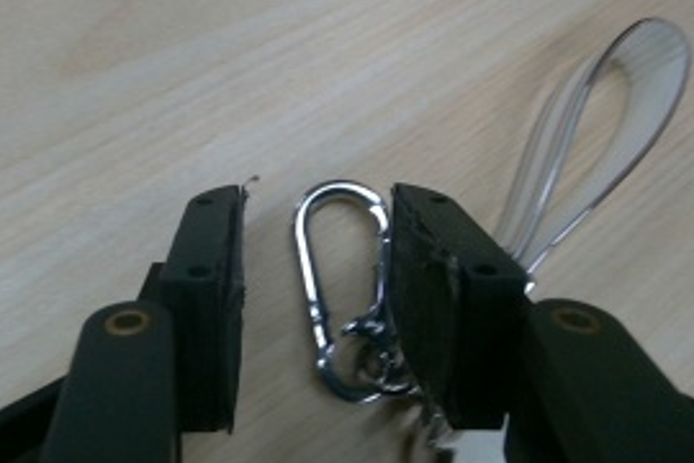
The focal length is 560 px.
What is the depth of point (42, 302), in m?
0.11
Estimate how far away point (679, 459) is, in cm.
4.8
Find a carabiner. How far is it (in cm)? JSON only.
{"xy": [379, 369], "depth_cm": 10.1}
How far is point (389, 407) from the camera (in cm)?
10.6
